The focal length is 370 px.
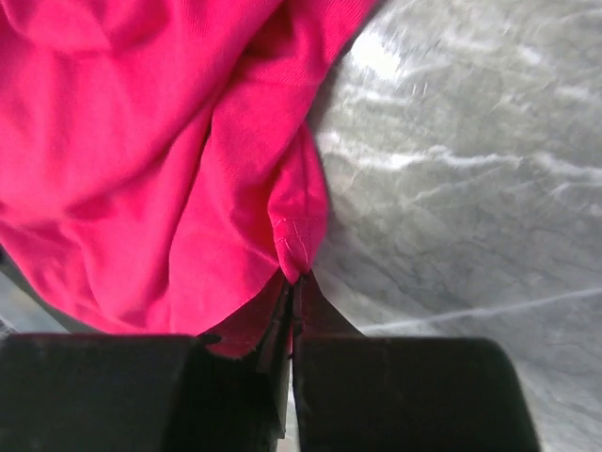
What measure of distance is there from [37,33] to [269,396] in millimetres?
142

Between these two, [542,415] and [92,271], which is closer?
[542,415]

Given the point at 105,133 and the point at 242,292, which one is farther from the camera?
the point at 242,292

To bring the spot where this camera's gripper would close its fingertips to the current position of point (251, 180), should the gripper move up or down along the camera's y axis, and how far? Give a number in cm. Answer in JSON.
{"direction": "up", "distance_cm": 3.3}

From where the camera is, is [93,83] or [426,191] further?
[93,83]

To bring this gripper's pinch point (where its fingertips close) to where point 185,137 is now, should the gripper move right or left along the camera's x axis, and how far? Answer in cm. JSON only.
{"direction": "left", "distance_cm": 3.7}

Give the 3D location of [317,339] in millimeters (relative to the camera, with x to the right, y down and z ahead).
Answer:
(1, 11, 34)

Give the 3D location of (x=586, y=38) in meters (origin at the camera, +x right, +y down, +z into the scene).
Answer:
(0.056, -0.038, 0.074)

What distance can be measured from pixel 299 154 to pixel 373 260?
0.047 meters

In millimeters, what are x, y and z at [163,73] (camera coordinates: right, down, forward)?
(-46, -47, 116)

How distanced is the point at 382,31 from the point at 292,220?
6.6 cm

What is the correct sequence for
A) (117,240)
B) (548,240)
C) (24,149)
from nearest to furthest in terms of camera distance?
1. (548,240)
2. (24,149)
3. (117,240)

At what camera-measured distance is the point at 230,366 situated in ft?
0.144

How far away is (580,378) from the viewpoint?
11.7cm

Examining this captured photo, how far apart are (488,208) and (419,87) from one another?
39 mm

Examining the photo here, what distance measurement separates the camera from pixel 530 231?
101 millimetres

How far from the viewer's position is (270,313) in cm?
9.3

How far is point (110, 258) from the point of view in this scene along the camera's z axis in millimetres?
194

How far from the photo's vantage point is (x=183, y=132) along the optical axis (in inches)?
4.95

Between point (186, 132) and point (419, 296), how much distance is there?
3.94 inches

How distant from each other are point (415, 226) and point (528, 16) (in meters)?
0.062

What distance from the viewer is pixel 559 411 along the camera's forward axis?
0.129m

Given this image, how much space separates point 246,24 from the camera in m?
0.096

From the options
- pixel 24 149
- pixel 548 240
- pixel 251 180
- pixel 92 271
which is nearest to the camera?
pixel 548 240

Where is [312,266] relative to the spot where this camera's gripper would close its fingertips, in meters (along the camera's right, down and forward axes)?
(0.007, 0.000, 0.007)

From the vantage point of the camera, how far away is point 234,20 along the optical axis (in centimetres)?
9.6

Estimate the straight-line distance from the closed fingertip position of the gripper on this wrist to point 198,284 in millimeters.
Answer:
49
